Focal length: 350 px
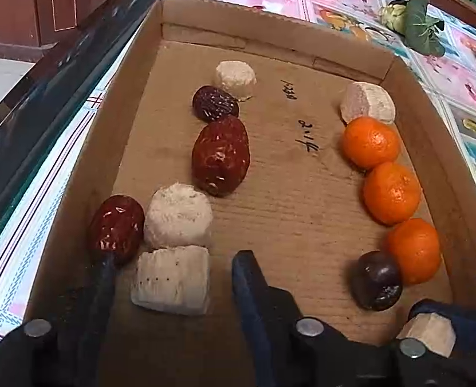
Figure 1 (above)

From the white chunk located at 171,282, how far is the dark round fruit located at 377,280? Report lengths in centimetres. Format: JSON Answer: {"value_cm": 8.5}
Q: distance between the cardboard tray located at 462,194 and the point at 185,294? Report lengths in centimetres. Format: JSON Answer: {"value_cm": 17.6}
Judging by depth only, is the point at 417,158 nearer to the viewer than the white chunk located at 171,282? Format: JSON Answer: {"value": false}
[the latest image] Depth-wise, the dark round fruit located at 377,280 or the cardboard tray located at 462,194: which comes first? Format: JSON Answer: {"value": "dark round fruit"}
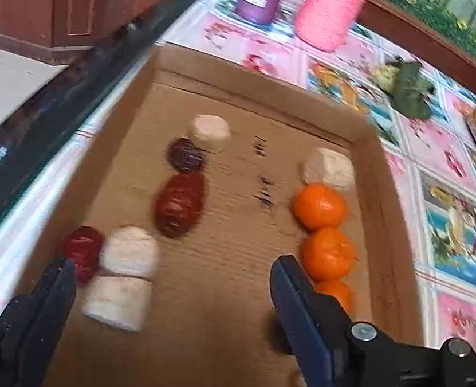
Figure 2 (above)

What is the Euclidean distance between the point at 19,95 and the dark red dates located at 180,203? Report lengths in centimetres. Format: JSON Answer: {"value_cm": 136.6}
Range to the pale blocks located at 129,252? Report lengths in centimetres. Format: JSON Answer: {"value_cm": 14.9}
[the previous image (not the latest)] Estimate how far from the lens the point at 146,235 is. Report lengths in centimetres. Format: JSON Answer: {"value_cm": 12.4}
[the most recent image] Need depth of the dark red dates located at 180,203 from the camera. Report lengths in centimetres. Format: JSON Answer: {"value_cm": 18.7}
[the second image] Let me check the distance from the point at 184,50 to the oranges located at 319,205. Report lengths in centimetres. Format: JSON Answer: {"value_cm": 16.4}
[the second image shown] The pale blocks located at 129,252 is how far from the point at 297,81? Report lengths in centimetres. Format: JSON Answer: {"value_cm": 29.8}
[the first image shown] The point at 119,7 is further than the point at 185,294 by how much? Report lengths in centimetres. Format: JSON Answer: {"value_cm": 17.0}
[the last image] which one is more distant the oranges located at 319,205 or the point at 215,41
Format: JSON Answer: {"value": "point at 215,41"}
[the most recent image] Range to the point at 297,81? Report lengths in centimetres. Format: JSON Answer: {"value_cm": 37.9}
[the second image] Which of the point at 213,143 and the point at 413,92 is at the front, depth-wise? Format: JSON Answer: {"value": "point at 213,143"}
